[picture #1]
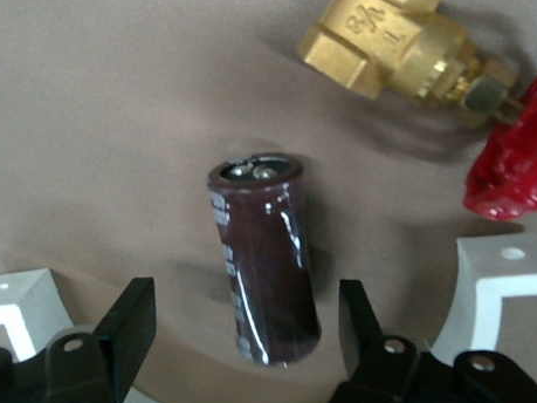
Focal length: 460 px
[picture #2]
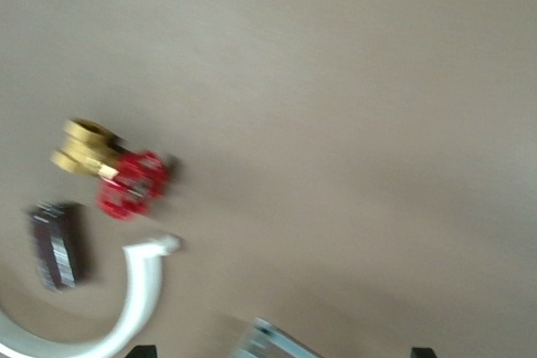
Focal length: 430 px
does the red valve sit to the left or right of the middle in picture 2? left
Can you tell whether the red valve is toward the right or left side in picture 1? right
